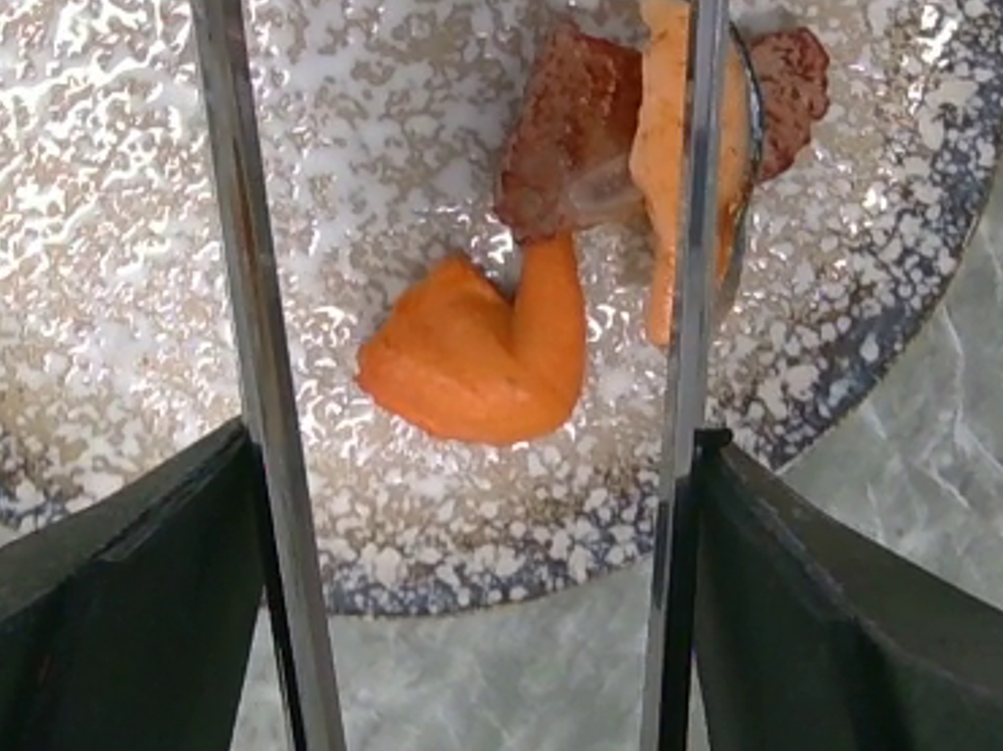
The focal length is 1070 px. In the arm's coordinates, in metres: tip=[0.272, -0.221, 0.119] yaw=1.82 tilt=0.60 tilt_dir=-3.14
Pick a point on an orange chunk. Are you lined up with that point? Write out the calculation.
Orange chunk: pixel (483, 356)
Spot straight below the gripper: (429, 281)
Offset right in the image ≈ 0.011 m
Offset up in the image ≈ -0.015 m
Image right, in the arm's axes = (cos(yaw), sin(yaw)) = (cos(1.82), sin(1.82)) = (-0.247, 0.969)
Image up, in the arm's axes = (-sin(yaw), cos(yaw)) = (-0.969, -0.247)
Move = offset right × image right + offset up × image up = 0.011 × (-0.247, 0.969) + (-0.015) × (-0.969, -0.247) = (0.012, 0.014) m
Goal = tip + move = (0.272, -0.221) + (0.012, 0.014) = (0.284, -0.207) m
Length of the move = √(0.012² + 0.014²) = 0.018 m
Lined up (within 0.02 m)? 0.018 < 0.02, so yes
